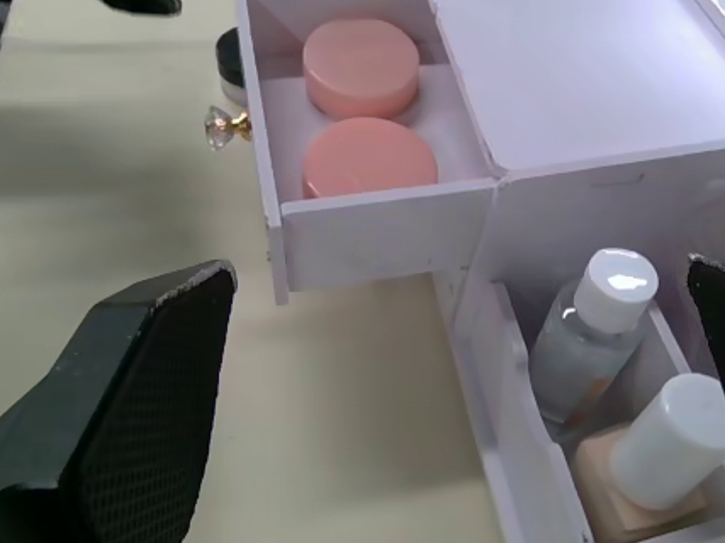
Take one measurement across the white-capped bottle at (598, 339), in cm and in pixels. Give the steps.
Physical span ~ 3.1 cm
Edge pixels: (548, 314), (630, 355)
Span in the image = sqrt((630 - 548)**2 + (355 - 314)**2) = 92 px
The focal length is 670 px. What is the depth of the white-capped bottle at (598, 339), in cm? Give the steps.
Distance from the camera = focal length * physical span / span in the image = 670 * 3.1 / 92 = 22.6 cm
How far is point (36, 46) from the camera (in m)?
0.43
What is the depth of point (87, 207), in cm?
35.0
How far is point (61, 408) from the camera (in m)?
0.06
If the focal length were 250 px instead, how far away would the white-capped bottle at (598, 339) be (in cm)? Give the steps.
Distance from the camera = focal length * physical span / span in the image = 250 * 3.1 / 92 = 8.4 cm
